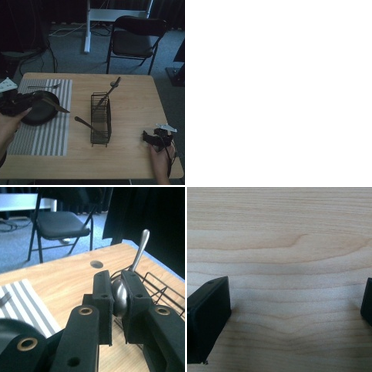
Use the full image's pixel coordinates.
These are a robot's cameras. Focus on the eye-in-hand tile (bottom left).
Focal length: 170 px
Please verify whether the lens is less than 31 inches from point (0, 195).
No
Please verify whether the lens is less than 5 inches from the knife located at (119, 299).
Yes
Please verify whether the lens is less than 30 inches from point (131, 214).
No
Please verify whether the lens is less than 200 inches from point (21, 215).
Yes
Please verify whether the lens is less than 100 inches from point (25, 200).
Yes
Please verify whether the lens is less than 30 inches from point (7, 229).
No
